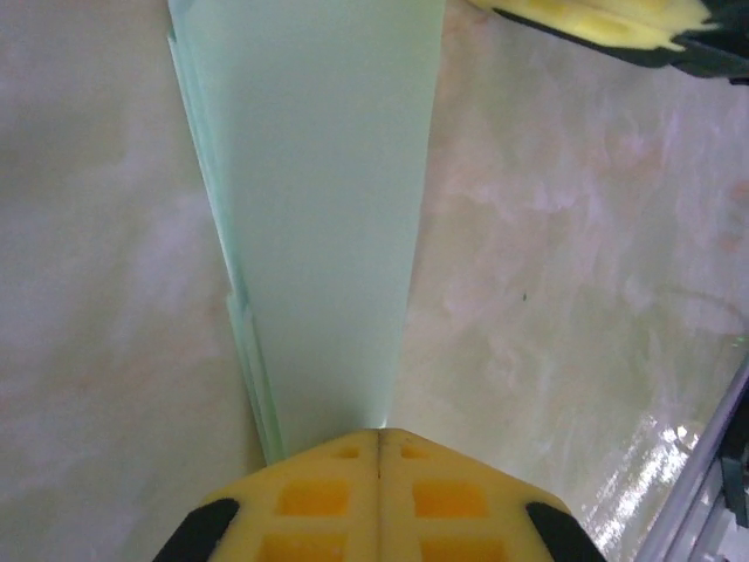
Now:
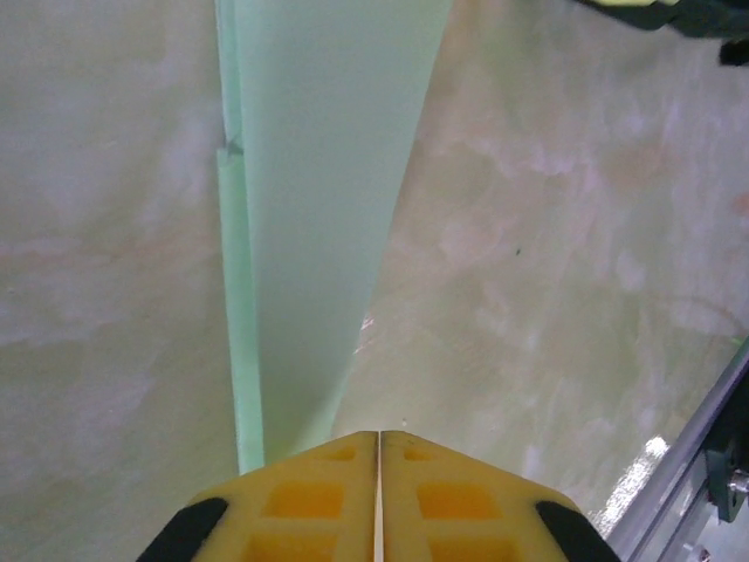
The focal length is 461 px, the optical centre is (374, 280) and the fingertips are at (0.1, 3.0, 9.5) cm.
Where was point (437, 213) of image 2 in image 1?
[439, 272]
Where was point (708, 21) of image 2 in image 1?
[718, 66]
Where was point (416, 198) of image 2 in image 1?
[417, 260]
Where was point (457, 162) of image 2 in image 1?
[456, 215]
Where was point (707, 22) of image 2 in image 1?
[717, 67]
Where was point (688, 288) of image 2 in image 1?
[696, 301]
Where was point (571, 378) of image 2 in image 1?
[585, 414]
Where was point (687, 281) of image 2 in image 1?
[695, 298]
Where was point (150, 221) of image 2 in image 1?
[123, 339]
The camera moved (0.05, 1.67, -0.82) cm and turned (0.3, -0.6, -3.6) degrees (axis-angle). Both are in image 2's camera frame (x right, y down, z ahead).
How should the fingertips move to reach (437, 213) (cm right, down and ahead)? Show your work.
Match in image 1: (439, 272)
Lens distortion: small
Corrected for the turn = (439, 272) rotated by (-0.3, 0.6, 3.6) degrees = (444, 279)
Disparity in y = 279 - 213 = 66 px
Pixels from centre = 279 - 280 = -1 px
Depth = (focal length · move down - pixels from centre · move ahead) / disparity = (461 · 1.67 - (-1) · (-0.82)) / 66 = (769.87 - 0.82) / 66 = 769.05 / 66 = 11.7 cm
Right of the camera = (x - centre x) · depth / focal length = (437 - 374) · 11.7 / 461 = 1.6 cm
Down from the camera = (y - centre y) · depth / focal length = (213 - 280) · 11.7 / 461 = -1.7 cm
From the fingertips = (right, down, depth) - fingertips = (1.6, -1.7, 11.7) - (0.1, 3.0, 9.5) = (1.5, -4.7, 2.2) cm
Would closing now pinch that exact spot? no
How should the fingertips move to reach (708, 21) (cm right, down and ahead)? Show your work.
Match in image 1: (718, 66)
Lens distortion: small
Corrected for the turn = (718, 66) rotated by (-0.3, 0.6, 3.6) degrees = (738, 89)
Disparity in y = 89 - 21 = 68 px
Pixels from centre = 89 - 280 = -191 px
Depth = (focal length · move down - pixels from centre · move ahead) / disparity = (461 · 1.67 - (-191) · (-0.82)) / 68 = (769.87 - 156.62) / 68 = 613.25 / 68 = 9.0 cm
Right of the camera = (x - centre x) · depth / focal length = (708 - 374) · 9.0 / 461 = 6.5 cm
Down from the camera = (y - centre y) · depth / focal length = (21 - 280) · 9.0 / 461 = -5.1 cm
From the fingertips = (right, down, depth) - fingertips = (6.5, -5.1, 9.0) - (0.1, 3.0, 9.5) = (6.4, -8.1, -0.5) cm
Would closing now pinch that exact spot? no
